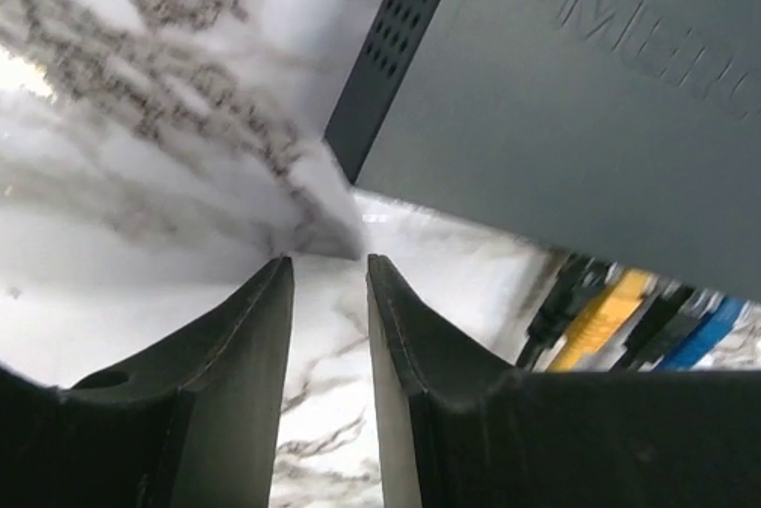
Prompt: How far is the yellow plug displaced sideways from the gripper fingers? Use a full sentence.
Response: Centering the tool tip on the yellow plug calls for a sideways translation of 3.2 inches right.

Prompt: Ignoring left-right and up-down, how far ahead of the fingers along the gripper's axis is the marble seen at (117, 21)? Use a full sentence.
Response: The approach-axis offset between the TCP and the marble seen at (117, 21) is 0.7 inches.

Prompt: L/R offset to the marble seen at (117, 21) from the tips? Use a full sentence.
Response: The lateral shift required before the jaws line up with the marble seen at (117, 21) is 1.5 inches left.

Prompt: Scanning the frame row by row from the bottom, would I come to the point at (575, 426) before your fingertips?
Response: Yes.

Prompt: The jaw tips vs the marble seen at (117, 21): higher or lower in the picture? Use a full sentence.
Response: The jaw tips are lower in the picture.

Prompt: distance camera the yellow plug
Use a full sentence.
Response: The camera's distance to the yellow plug comes out to 6.7 inches.

